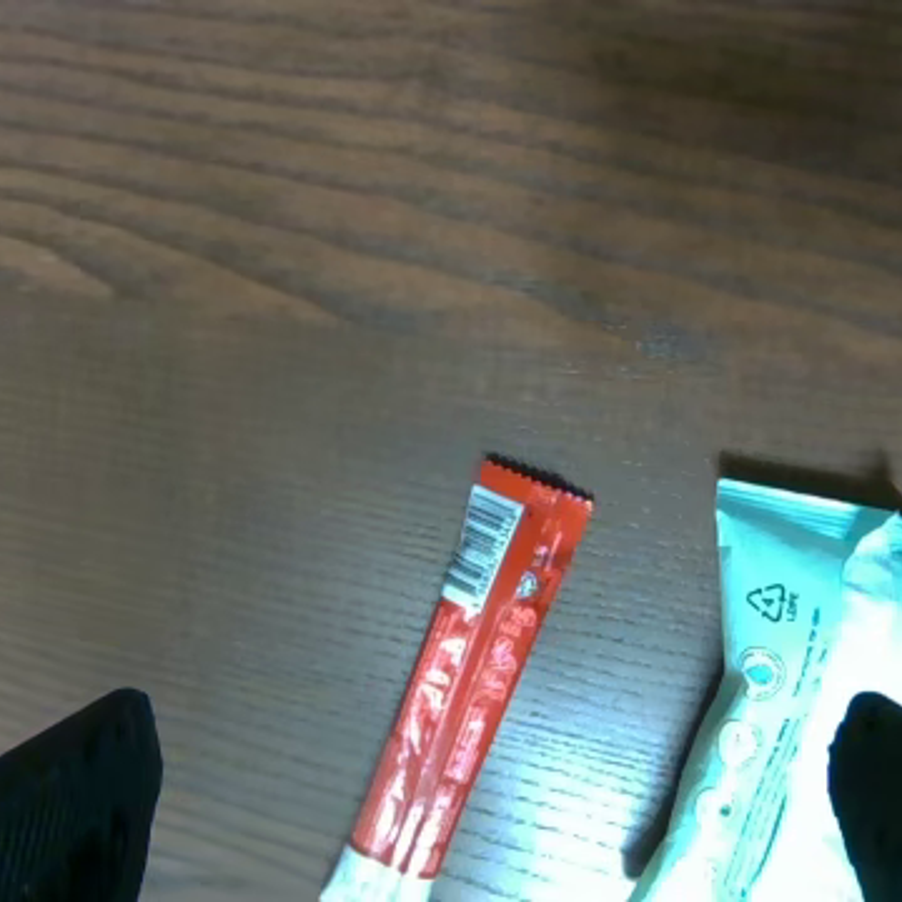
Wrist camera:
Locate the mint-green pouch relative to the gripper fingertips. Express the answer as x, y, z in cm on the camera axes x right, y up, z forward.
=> (9.7, -0.3, 10.0)
